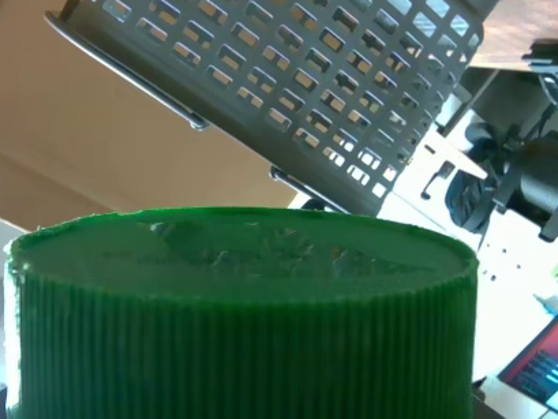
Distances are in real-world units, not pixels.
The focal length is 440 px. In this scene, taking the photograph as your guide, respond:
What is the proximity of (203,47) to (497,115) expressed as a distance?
94.17 inches

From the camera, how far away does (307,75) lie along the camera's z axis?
1.420 ft

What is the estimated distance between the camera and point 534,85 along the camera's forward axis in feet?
7.828

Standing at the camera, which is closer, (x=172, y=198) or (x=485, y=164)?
(x=172, y=198)

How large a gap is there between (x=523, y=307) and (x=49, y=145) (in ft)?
2.657

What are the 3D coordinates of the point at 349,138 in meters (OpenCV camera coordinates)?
(0.072, -0.073, 0.464)

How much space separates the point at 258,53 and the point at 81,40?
0.158 metres

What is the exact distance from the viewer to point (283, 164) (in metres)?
0.446

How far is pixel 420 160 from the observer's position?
7.783ft

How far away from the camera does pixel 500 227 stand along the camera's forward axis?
1.419 feet

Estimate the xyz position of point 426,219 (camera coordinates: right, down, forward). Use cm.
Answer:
(77.8, 5.1, 243.2)

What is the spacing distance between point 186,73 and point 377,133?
0.206 m

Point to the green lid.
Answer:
(242, 335)

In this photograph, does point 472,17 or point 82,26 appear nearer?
point 82,26

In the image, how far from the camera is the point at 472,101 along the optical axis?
243.5cm

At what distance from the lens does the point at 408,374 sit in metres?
0.055

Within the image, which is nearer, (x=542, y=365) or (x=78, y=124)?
(x=78, y=124)

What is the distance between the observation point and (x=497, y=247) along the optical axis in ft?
1.420
